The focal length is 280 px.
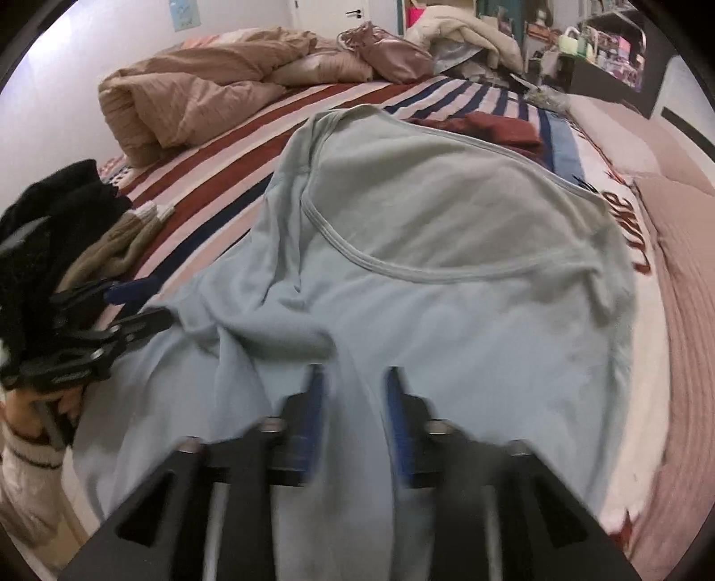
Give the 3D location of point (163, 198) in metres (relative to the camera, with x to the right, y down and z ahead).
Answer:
(-0.303, -0.172, 0.348)

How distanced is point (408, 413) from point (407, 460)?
0.021 metres

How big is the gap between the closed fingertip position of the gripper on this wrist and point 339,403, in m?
0.034

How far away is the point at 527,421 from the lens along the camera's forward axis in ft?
0.420

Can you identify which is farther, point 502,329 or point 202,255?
point 202,255

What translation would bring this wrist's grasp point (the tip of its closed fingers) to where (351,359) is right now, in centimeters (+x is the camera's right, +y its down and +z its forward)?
(0.0, 0.0, 4.8)

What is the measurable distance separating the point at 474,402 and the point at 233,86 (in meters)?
0.749

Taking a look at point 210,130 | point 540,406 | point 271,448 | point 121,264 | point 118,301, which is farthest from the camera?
point 210,130

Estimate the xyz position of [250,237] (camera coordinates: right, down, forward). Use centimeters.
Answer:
(-8.7, -5.9, 22.4)

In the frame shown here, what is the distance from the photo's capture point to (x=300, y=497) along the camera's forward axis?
12.0 centimetres

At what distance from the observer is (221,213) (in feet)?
0.980

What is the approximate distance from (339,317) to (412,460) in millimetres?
137

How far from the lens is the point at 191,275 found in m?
0.244

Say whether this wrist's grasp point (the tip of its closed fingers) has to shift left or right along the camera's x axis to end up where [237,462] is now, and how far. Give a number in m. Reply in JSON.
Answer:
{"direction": "left", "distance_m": 0.031}

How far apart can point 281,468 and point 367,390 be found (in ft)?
0.335

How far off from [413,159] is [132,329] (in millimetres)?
248

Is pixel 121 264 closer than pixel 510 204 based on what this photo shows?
No

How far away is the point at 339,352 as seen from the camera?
17.9cm

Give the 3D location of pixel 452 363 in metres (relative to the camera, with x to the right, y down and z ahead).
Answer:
(0.065, 0.037, 0.162)

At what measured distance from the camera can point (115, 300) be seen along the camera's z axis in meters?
0.184

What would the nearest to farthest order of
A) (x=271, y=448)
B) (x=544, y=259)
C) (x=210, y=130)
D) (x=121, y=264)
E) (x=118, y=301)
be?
(x=271, y=448)
(x=544, y=259)
(x=118, y=301)
(x=121, y=264)
(x=210, y=130)

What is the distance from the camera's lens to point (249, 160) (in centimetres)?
37.9

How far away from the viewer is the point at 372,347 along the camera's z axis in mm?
181

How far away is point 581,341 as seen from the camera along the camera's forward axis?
148 millimetres

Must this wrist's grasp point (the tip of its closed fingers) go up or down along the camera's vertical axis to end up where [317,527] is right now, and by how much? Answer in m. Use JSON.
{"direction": "down", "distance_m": 0.081}

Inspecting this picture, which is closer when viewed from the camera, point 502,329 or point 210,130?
point 502,329

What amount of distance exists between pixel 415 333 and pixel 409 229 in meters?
0.079
